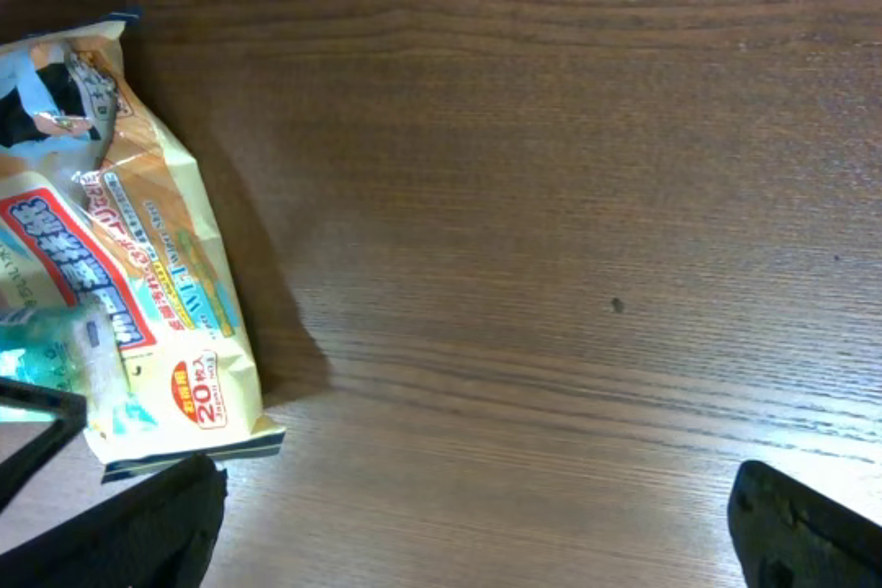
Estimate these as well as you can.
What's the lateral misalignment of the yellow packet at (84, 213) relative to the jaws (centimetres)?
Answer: Roughly 16.7 centimetres left for the yellow packet at (84, 213).
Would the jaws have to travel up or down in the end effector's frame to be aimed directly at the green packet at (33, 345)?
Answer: In the end effector's frame, the vertical direction toward the green packet at (33, 345) is down.
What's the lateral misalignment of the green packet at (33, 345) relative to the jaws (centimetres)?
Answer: Roughly 19.8 centimetres left for the green packet at (33, 345).
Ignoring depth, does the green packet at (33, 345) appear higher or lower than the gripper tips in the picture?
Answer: In the picture, the green packet at (33, 345) appears higher than the gripper tips.
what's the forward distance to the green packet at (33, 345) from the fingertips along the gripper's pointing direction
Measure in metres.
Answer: Approximately 0.131 metres.
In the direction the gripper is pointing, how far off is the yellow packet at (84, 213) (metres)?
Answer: About 0.145 metres.
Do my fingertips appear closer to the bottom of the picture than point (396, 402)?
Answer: Yes.
